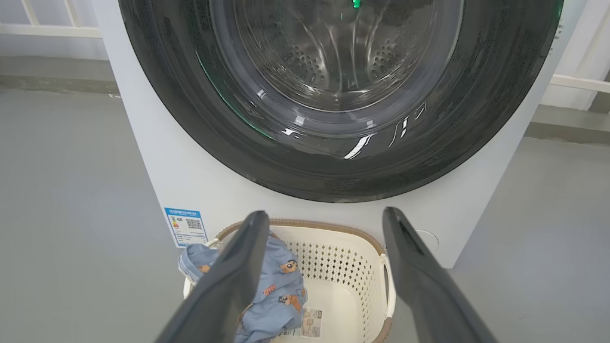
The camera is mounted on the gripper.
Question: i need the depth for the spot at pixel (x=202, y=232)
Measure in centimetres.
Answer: Approx. 57.2 centimetres.

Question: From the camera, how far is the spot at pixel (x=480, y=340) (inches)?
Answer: Approx. 2.1 inches.

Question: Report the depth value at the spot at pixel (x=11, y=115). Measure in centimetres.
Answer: Approx. 106.7 centimetres.

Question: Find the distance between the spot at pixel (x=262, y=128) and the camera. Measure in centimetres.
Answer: Approx. 41.3 centimetres.

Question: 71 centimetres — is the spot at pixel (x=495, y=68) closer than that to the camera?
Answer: Yes.

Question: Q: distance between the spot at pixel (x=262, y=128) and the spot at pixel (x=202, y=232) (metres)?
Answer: Approx. 0.271 metres.

